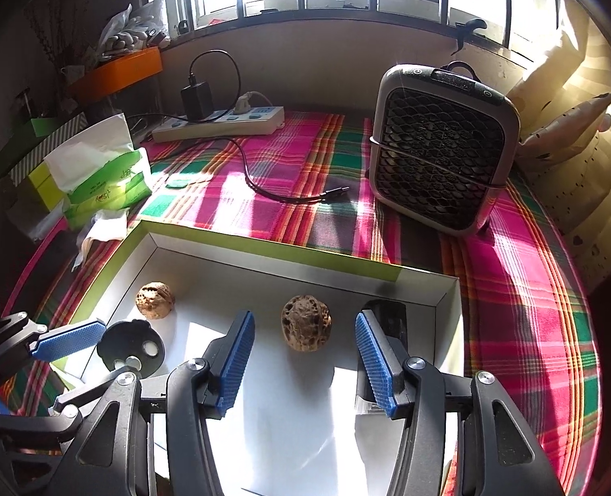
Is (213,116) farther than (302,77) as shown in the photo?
No

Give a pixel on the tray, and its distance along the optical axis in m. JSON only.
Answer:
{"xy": [265, 247], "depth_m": 0.155}

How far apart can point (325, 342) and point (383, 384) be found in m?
0.060

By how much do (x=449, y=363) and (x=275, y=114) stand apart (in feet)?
1.260

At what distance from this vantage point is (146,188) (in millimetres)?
254

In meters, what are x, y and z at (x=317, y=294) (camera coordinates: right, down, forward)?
(0.008, 0.031, 0.163)

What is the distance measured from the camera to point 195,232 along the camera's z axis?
16.5cm

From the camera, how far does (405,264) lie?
0.180m

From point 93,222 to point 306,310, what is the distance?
0.862ft

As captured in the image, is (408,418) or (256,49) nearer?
(408,418)

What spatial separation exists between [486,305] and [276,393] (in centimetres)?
16.3

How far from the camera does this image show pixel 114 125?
219 mm

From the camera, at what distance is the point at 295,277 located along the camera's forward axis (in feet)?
0.554

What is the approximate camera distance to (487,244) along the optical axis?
0.191 meters

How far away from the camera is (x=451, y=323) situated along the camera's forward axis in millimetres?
120

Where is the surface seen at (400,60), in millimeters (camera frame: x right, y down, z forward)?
(179, -352, 342)

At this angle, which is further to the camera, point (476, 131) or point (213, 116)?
point (213, 116)

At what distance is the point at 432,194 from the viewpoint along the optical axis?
175mm
